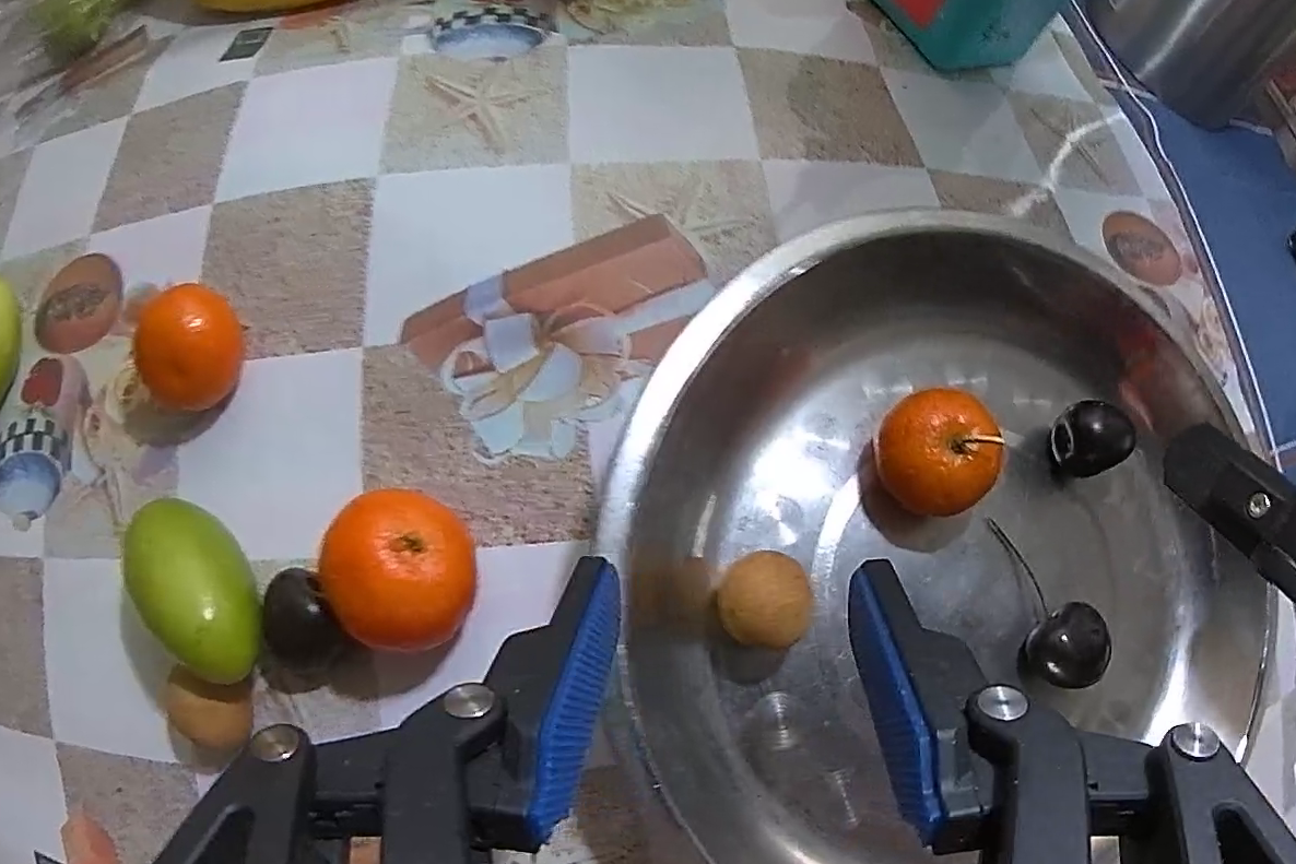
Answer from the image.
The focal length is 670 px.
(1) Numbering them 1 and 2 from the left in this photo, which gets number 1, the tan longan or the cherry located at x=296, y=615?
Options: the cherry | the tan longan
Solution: the cherry
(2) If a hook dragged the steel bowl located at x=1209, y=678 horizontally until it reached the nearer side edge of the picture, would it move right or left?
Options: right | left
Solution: right
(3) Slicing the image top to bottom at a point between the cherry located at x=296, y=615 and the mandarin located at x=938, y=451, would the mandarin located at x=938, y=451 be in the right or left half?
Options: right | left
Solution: right
